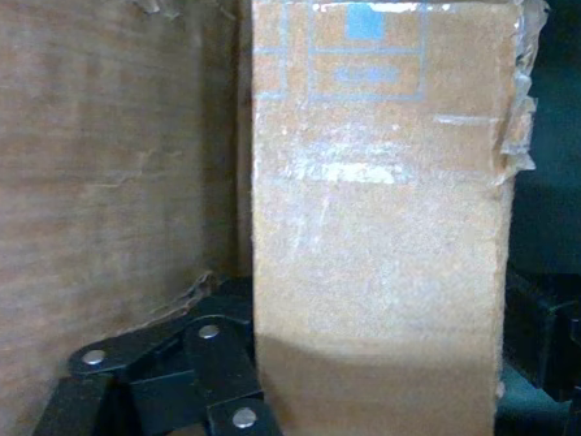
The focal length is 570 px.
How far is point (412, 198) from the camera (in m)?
0.116
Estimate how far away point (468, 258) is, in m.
0.116
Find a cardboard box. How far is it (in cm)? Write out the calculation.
Position in the image: (381, 245)
Edges: (251, 210), (510, 210)
Apparent span = 510 - 251 = 259 px
Actual span ≈ 5.4 cm
Depth = focal length * actual span / apparent span = 570 * 5.4 / 259 = 11.9 cm
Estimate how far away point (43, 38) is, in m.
0.102
